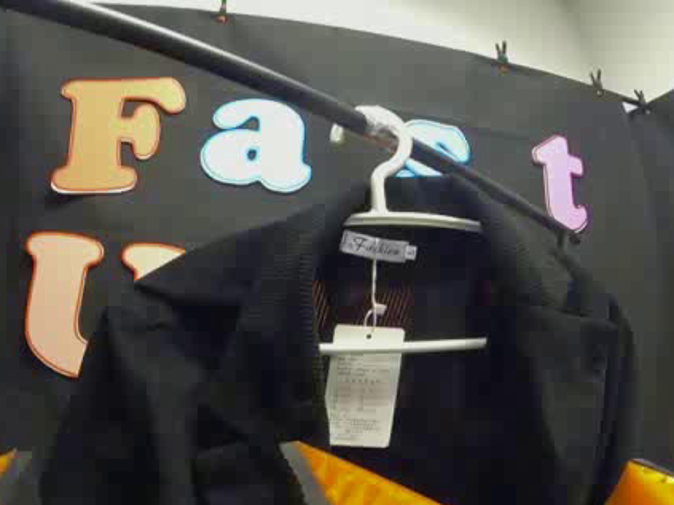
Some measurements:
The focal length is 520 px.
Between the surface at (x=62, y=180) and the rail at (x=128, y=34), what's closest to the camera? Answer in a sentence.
In this photo, of the surface at (x=62, y=180) and the rail at (x=128, y=34), the one closer to the camera is the rail at (x=128, y=34).
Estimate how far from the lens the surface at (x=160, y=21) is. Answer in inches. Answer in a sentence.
In this image, the depth of the surface at (x=160, y=21) is roughly 41.5 in.
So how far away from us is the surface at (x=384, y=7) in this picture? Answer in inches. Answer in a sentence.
Seen from the camera, the surface at (x=384, y=7) lies at a depth of 72.4 in.
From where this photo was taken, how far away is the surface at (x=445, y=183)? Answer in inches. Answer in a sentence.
The surface at (x=445, y=183) has a depth from the camera of 14.1 in.
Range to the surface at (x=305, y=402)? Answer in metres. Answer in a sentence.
The camera sees the surface at (x=305, y=402) at a depth of 0.273 m.
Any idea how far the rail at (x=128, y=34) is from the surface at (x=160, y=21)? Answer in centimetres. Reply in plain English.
Straight-line distance, the rail at (x=128, y=34) to the surface at (x=160, y=21): 99.2 cm.
